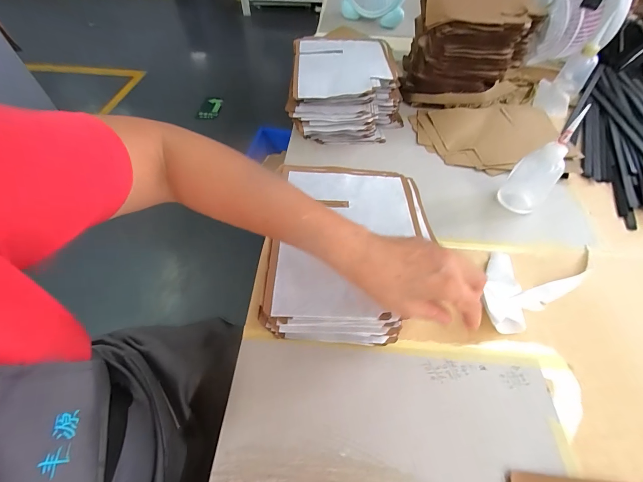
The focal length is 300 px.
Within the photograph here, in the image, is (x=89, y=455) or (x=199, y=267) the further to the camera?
(x=199, y=267)

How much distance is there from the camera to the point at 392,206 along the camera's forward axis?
0.42 m

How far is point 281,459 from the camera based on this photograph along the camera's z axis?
0.30m

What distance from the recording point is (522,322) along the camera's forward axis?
381mm

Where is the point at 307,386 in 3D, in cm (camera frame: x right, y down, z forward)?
(-1.6, 16.7, 34.0)

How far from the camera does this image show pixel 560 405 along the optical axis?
1.101ft

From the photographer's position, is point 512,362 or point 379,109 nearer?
point 512,362

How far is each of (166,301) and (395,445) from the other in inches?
25.19

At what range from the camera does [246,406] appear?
327mm

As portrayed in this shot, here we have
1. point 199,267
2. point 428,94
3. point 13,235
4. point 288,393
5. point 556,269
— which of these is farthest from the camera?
point 199,267

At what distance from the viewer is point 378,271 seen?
257mm

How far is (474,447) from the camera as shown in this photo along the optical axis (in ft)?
1.02

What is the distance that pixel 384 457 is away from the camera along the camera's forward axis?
0.999ft

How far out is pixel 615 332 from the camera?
38.3cm

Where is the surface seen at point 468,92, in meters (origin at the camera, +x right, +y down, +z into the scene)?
(0.327, -0.329, 0.659)

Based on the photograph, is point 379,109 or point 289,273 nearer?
point 289,273

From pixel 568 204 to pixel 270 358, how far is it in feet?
1.82

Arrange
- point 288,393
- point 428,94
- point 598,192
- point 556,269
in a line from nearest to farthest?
point 288,393 < point 556,269 < point 598,192 < point 428,94

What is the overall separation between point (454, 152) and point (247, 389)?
1.849 feet

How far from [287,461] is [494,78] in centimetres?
78.4

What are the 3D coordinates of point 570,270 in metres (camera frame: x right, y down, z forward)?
(0.364, 0.043, 0.434)

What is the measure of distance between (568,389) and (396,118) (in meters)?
0.55

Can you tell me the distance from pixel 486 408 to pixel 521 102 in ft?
2.25
